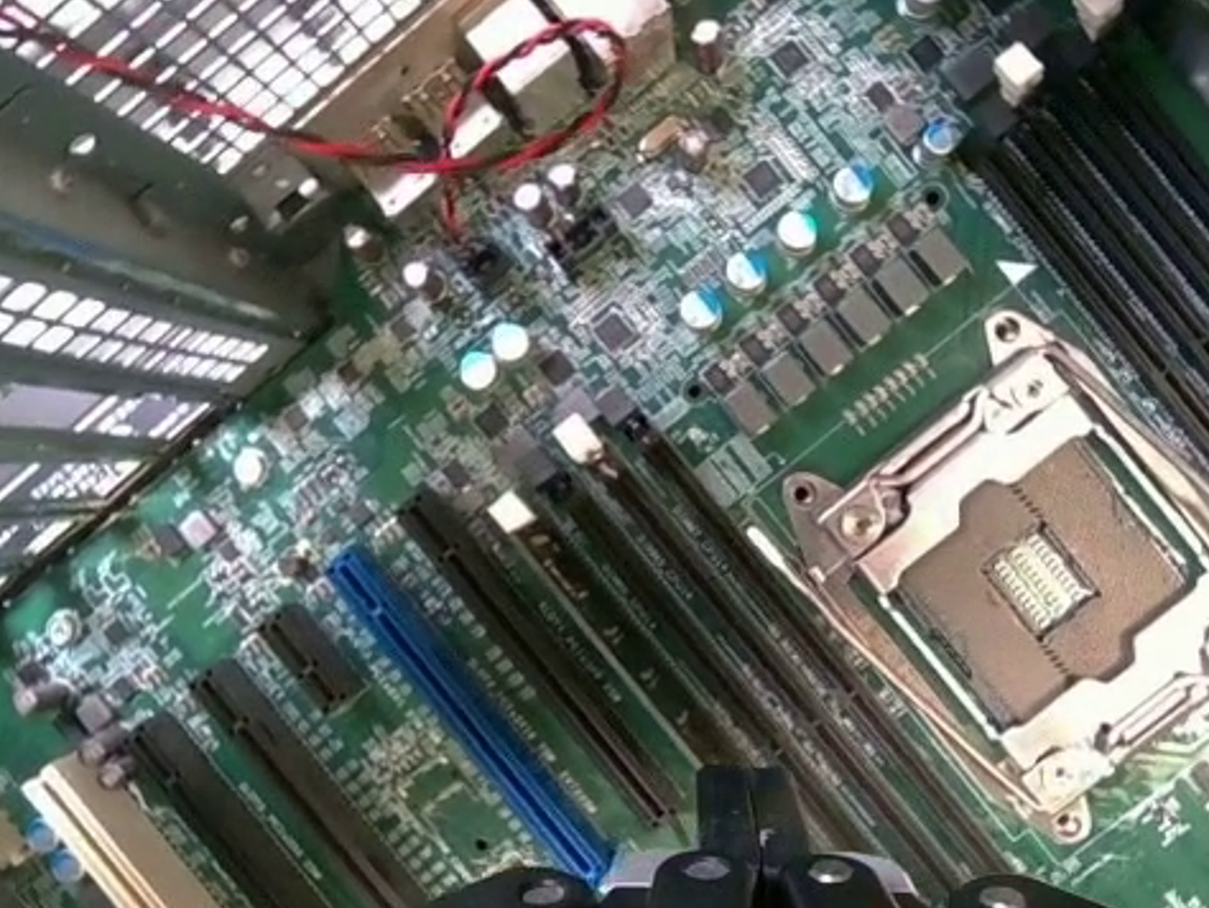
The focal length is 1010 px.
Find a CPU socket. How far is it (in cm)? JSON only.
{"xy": [1031, 562], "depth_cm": 21.8}
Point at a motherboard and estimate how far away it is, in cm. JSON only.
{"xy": [771, 439], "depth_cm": 22.2}
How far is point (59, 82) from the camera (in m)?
0.140
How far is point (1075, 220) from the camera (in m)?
0.216
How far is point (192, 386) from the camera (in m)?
0.202
